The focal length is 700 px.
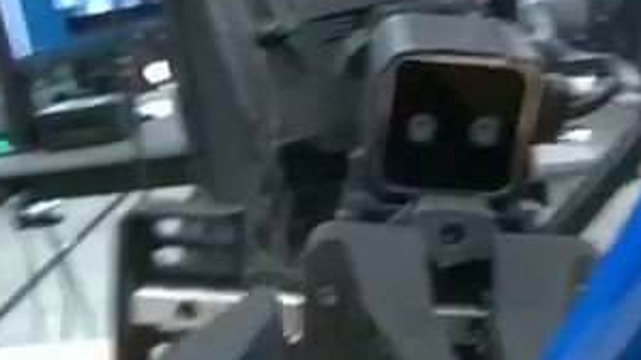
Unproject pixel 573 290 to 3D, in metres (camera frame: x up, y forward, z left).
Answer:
(-0.028, 0.175, -0.065)

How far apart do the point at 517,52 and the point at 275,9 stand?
0.614ft

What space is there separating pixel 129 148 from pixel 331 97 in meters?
0.68

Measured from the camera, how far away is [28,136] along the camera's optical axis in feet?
3.10

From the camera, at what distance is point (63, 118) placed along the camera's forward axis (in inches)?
36.34

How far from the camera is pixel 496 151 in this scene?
20.6cm

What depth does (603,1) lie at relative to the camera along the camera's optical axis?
3.18 meters

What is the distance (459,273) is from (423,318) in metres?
0.03

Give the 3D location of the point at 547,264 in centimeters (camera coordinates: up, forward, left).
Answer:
(-2.2, 18.0, -6.0)

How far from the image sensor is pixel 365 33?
0.27 meters

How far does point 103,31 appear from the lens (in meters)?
1.03

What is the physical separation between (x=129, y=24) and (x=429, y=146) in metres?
0.99

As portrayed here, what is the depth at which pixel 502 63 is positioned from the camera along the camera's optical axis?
19.4cm

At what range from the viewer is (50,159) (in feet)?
2.99

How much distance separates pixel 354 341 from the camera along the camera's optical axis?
0.17m

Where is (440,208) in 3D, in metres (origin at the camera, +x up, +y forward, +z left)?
(-0.008, 0.197, -0.035)
